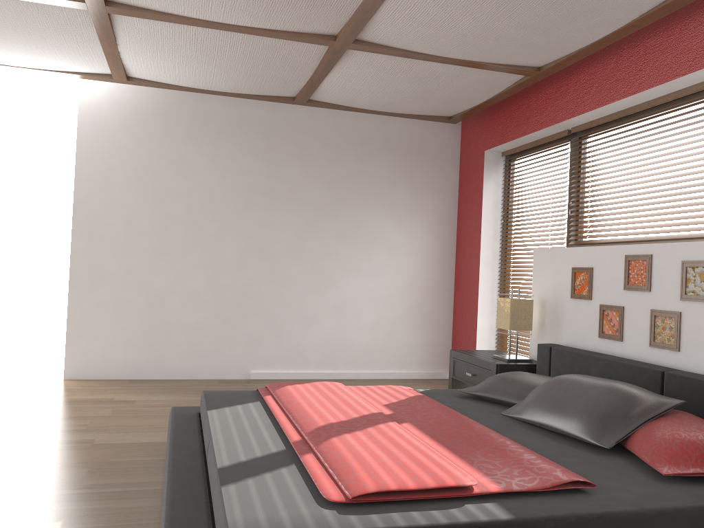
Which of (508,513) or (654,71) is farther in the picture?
(654,71)

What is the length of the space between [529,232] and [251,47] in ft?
8.56

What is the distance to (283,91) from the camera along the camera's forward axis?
4786 mm

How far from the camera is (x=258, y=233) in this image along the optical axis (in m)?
5.34

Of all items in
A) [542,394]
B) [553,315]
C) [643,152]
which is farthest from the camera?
[553,315]

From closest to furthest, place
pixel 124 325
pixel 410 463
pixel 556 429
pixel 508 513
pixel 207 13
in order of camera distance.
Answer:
pixel 508 513, pixel 410 463, pixel 556 429, pixel 207 13, pixel 124 325

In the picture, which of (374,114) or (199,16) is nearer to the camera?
(199,16)

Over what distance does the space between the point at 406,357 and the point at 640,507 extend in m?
3.92

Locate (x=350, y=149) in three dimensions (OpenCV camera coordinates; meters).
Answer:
(-0.02, -1.05, 5.57)

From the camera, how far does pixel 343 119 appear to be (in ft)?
18.2

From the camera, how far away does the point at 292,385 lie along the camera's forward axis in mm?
3199

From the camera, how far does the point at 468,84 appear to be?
4.35 metres

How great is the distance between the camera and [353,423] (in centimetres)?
246

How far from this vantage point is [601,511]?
1.77 metres

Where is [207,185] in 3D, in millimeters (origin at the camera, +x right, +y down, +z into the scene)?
(-1242, -670, 5231)

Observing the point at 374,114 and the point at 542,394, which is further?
the point at 374,114

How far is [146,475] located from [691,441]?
2254 mm

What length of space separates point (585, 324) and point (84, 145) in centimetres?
404

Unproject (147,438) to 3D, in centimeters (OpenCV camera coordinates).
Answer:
(-113, 97, 336)

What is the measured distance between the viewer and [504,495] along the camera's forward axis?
1.86m

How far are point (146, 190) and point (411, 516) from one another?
4.13m

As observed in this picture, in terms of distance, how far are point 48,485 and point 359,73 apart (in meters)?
3.10

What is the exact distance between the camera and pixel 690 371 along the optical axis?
3.00 meters
